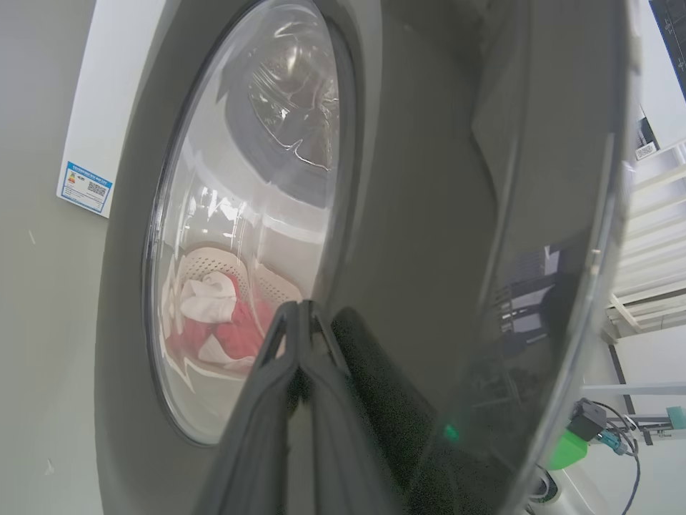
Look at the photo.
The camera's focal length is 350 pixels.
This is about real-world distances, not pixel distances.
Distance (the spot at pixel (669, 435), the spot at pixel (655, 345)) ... 1.5 metres
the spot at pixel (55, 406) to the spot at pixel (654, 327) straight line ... 3.2 metres
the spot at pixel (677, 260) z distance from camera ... 2.1 metres
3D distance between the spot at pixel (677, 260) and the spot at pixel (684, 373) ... 0.7 metres
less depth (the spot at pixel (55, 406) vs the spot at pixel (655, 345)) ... the spot at pixel (55, 406)
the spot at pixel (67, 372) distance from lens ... 0.5 metres
